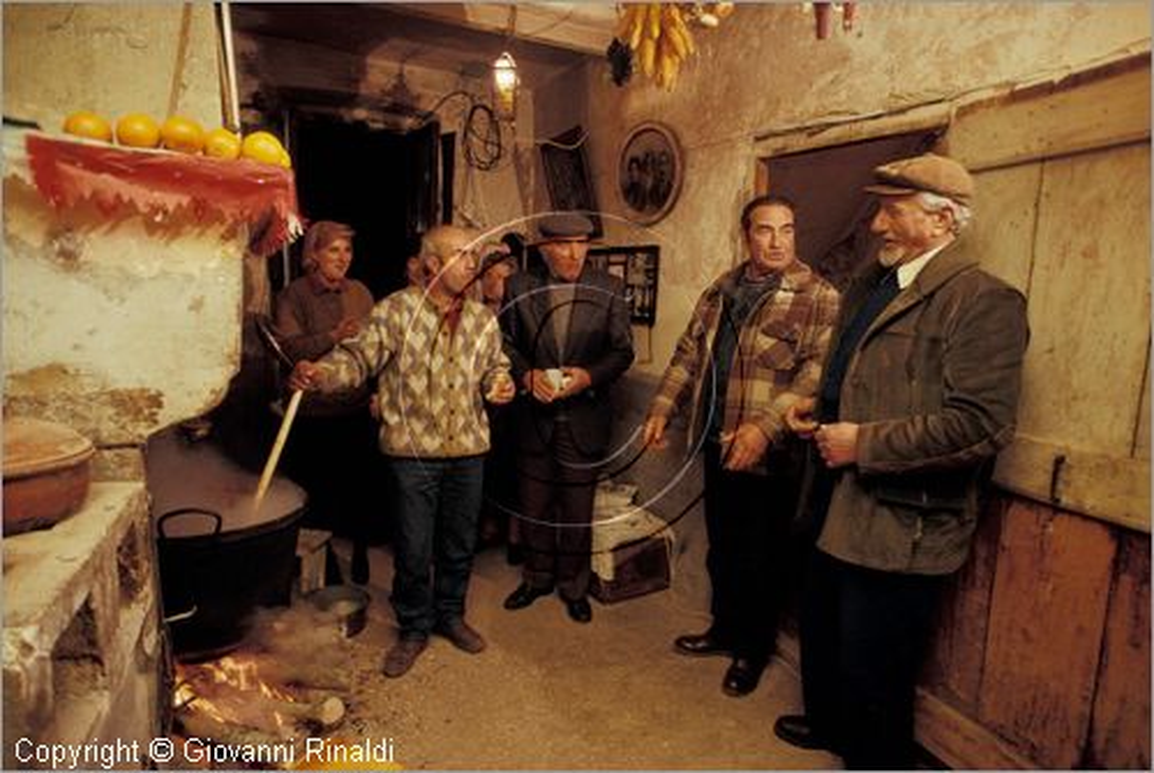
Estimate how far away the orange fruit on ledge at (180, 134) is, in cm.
227.1
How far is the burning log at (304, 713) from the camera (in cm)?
284.2
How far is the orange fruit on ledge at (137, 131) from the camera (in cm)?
220.3
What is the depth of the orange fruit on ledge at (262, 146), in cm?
241.0
